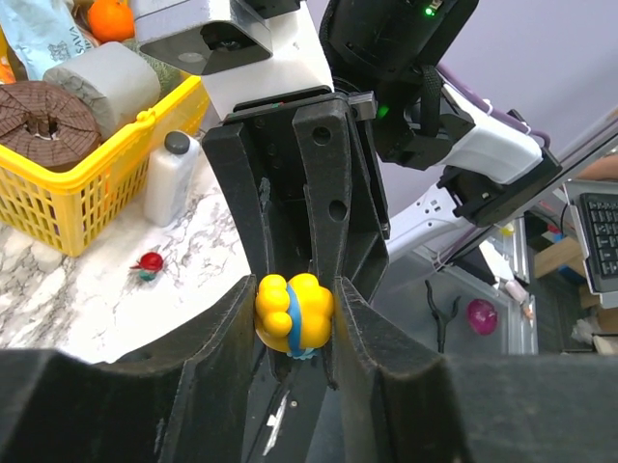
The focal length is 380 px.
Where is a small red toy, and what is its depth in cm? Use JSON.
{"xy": [149, 264], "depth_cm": 57.8}
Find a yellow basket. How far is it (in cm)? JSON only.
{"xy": [63, 209], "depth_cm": 45.0}
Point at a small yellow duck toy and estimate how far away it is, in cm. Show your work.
Pixel: (294, 309)
Edge pixels: (294, 277), (294, 357)
Apparent size = 357 - 277 = 80 px
Actual size ≈ 3.0 cm
Distance = focal length * actual size / apparent size = 380 * 3.0 / 80 = 14.2 cm
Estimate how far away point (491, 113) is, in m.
0.36
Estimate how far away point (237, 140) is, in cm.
16.6
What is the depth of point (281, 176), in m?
0.18
